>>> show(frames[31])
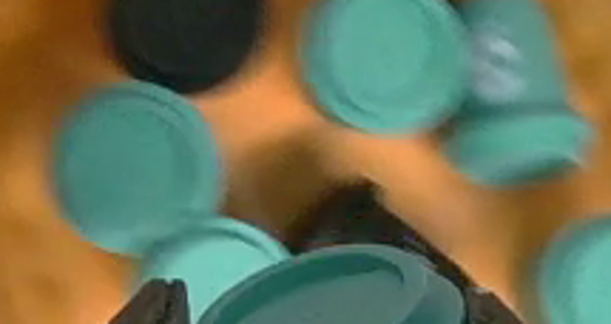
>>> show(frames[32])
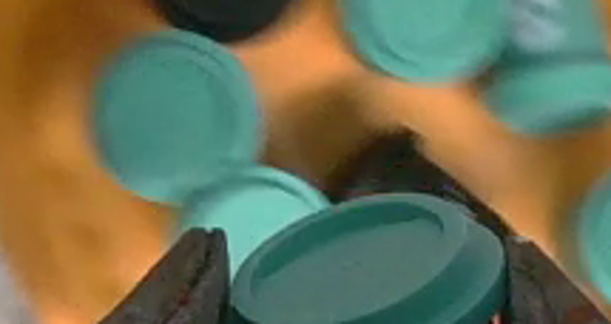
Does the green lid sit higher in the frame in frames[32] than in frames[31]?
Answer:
Yes
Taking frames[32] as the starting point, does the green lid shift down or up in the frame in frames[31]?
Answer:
Down
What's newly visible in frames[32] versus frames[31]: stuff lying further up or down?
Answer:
Down
